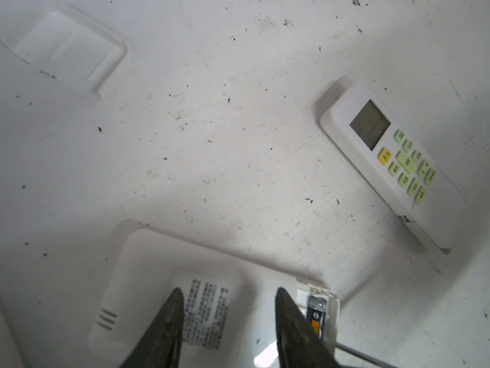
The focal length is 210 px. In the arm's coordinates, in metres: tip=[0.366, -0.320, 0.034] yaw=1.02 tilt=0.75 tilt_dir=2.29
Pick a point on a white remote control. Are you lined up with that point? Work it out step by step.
White remote control: at (140, 287)
Going straight down, the gripper lands at: (221, 293)
Gap right in the image ~ -0.038 m
Gap up in the image ~ 0.005 m
Image right, in the arm's axes = (cos(yaw), sin(yaw)) = (cos(1.02), sin(1.02)) = (0.523, 0.852)
Image up, in the arm's axes = (-sin(yaw), cos(yaw)) = (-0.852, 0.523)
Move = gap right * image right + gap up * image up = -0.038 * (0.523, 0.852) + 0.005 * (-0.852, 0.523) = (-0.024, -0.030) m
Goal = tip + move = (0.366, -0.320) + (-0.024, -0.030) = (0.342, -0.350) m
Distance to move = sqrt((-0.024)**2 + (-0.030)**2) = 0.038 m
Lined up (within 0.02 m)? 0.038 >= 0.02, so no
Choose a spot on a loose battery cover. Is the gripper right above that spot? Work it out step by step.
Loose battery cover: at (69, 51)
Going straight down, the gripper lands at: (221, 293)
Gap right in the image ~ -0.090 m
Gap up in the image ~ 0.126 m
Image right, in the arm's axes = (cos(yaw), sin(yaw)) = (cos(1.02), sin(1.02)) = (0.523, 0.852)
Image up, in the arm's axes = (-sin(yaw), cos(yaw)) = (-0.852, 0.523)
Move = gap right * image right + gap up * image up = -0.090 * (0.523, 0.852) + 0.126 * (-0.852, 0.523) = (-0.154, -0.011) m
Goal = tip + move = (0.366, -0.320) + (-0.154, -0.011) = (0.212, -0.331) m
Distance to move = sqrt((-0.154)**2 + (-0.011)**2) = 0.154 m
Lined up (within 0.02 m)? 0.154 >= 0.02, so no
